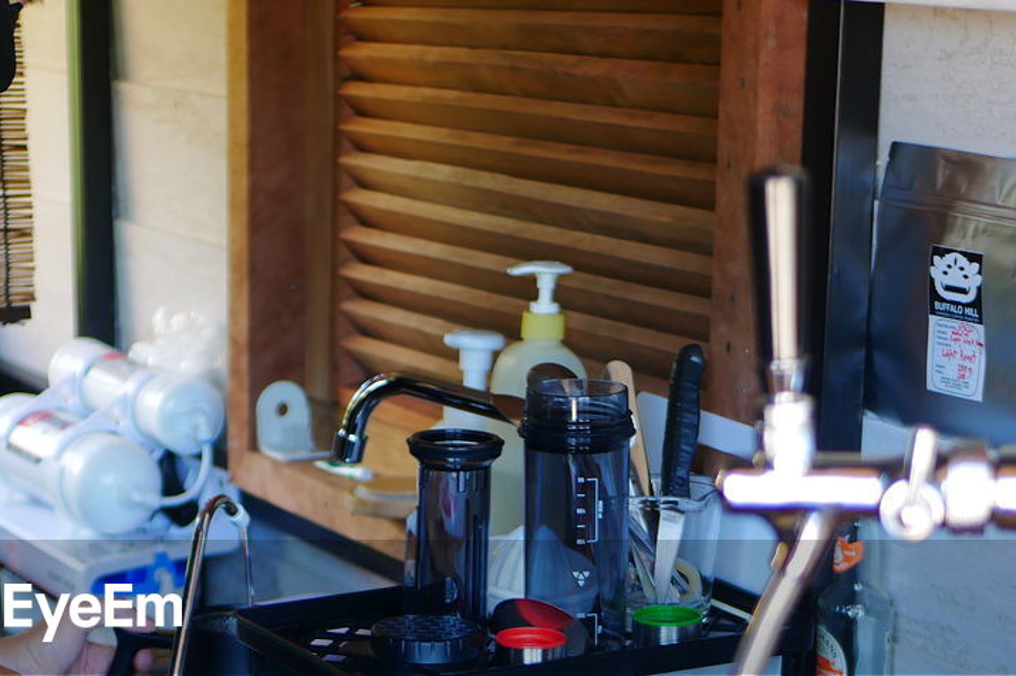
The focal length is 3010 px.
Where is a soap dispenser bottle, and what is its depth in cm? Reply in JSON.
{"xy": [517, 375], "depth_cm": 246.1}
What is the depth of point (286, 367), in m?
2.953
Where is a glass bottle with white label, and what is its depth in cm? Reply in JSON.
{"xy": [851, 649], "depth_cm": 220.4}
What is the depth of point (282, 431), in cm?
292.8
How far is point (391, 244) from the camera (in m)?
2.772
